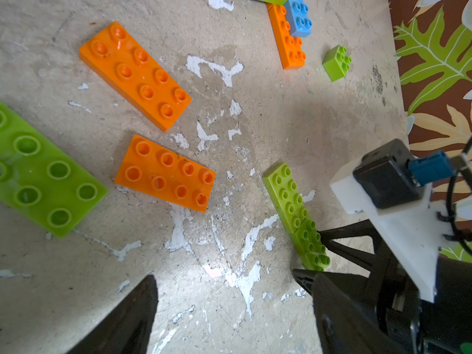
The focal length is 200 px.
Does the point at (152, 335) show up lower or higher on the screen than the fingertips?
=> Lower.
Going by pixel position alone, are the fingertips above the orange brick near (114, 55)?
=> No.
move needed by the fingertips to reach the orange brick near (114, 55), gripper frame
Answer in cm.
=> 7.6 cm to the left, then 9.4 cm up, then 7.9 cm forward.
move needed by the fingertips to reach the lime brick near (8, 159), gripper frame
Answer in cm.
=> 10.7 cm to the left, then 5.2 cm up, then 2.4 cm forward.
